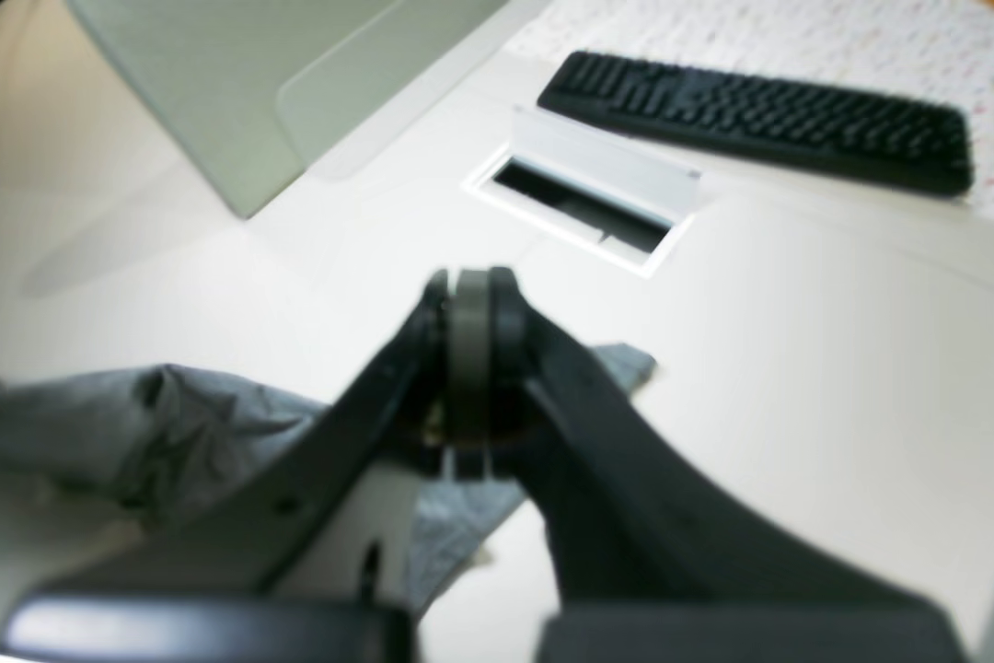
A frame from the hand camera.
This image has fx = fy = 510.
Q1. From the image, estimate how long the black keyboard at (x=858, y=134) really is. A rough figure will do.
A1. About 43 centimetres.

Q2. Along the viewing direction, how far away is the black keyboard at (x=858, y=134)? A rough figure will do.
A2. About 51 centimetres.

